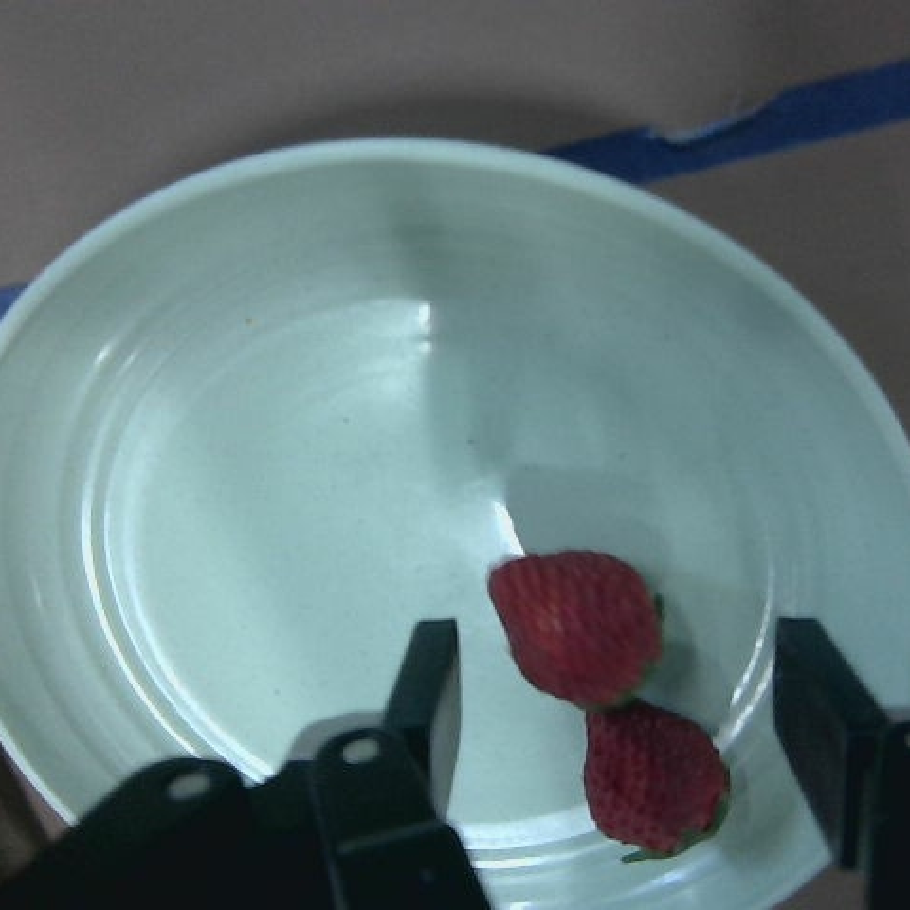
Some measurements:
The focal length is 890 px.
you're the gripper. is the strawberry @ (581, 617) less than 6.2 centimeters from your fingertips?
Yes.
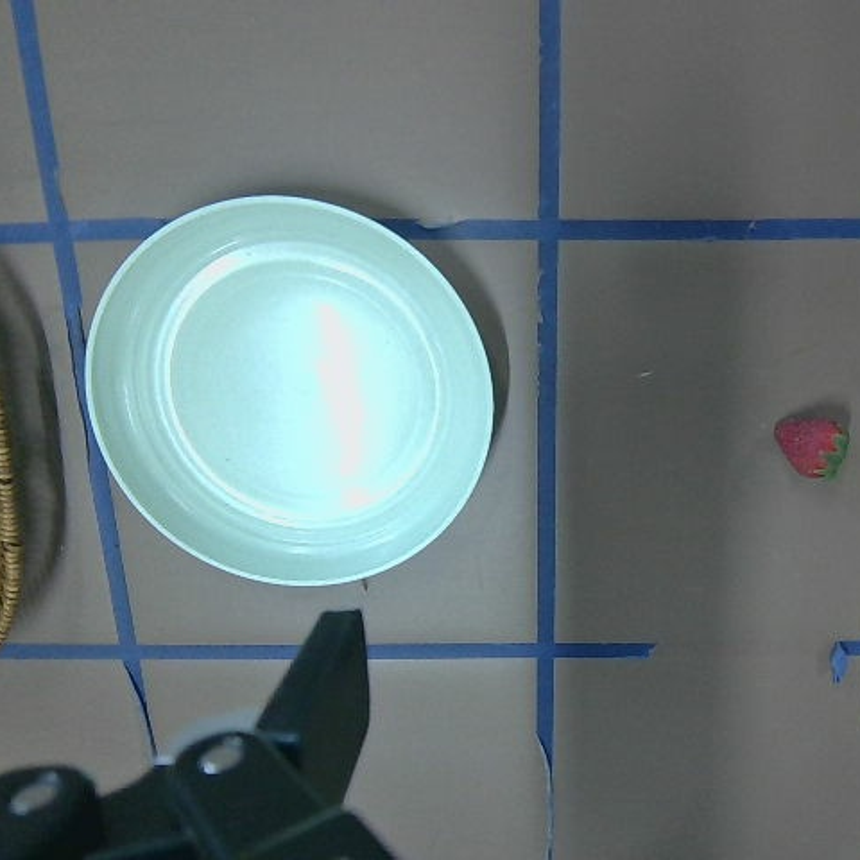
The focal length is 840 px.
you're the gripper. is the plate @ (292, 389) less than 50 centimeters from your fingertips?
Yes.
